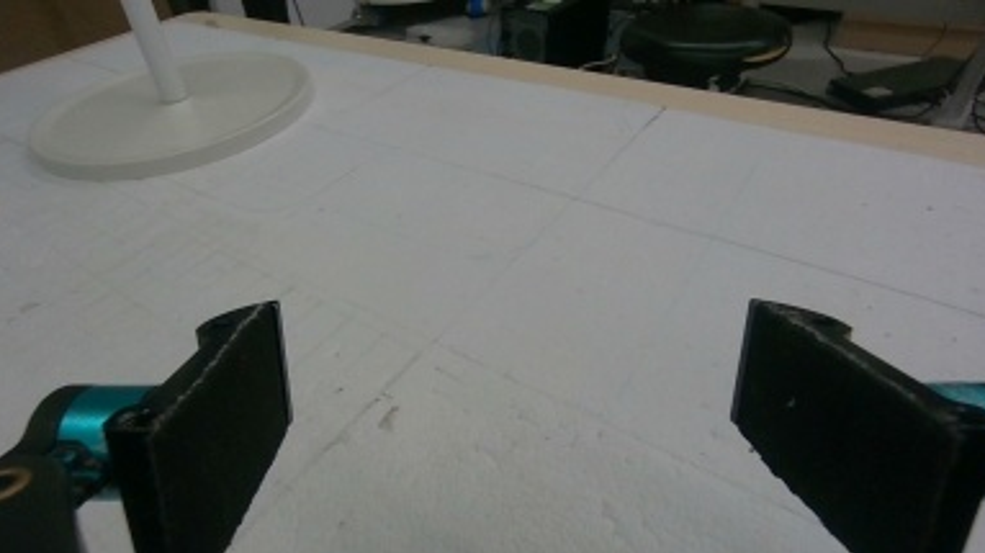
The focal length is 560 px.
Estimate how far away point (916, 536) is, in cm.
6.6
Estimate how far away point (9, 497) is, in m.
0.06
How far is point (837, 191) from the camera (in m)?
0.28
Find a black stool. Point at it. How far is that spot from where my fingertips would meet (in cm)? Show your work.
Where the fingertips would meet: pixel (495, 351), depth ~ 11.2 cm
Black stool: pixel (695, 45), depth ~ 97.1 cm
Forward = object depth - fingertip depth = 97.1 - 11.2 = 85.9 cm
Right of the fingertips ~ 42.0 cm
Down from the fingertips ~ -47.3 cm
Distance = sqrt(forward**2 + right**2 + down**2) = sqrt(85.9**2 + 42.0**2 + (-47.3)**2) = 106.7 cm
